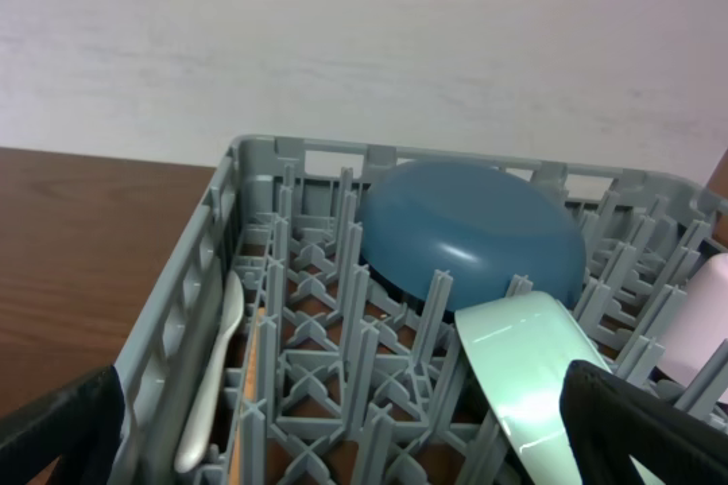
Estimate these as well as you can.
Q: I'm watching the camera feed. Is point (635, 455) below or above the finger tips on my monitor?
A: below
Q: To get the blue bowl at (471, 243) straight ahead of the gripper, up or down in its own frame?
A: down
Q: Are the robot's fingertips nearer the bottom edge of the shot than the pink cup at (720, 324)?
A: yes
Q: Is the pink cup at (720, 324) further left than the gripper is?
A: no
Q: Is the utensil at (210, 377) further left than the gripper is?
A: yes
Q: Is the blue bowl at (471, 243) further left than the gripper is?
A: no
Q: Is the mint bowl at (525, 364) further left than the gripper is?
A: no
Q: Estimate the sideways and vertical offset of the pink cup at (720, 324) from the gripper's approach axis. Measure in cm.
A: 26.4 cm to the right, then 10.6 cm down
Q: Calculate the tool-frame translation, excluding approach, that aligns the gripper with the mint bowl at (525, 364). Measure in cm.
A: 8.2 cm to the right, then 5.9 cm down
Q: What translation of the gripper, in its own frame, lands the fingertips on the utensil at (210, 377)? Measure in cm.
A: 7.9 cm to the left, then 11.7 cm down, then 13.7 cm forward
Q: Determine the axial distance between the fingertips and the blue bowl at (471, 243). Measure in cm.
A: about 21.9 cm
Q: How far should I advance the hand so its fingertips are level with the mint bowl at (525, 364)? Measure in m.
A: about 0.082 m
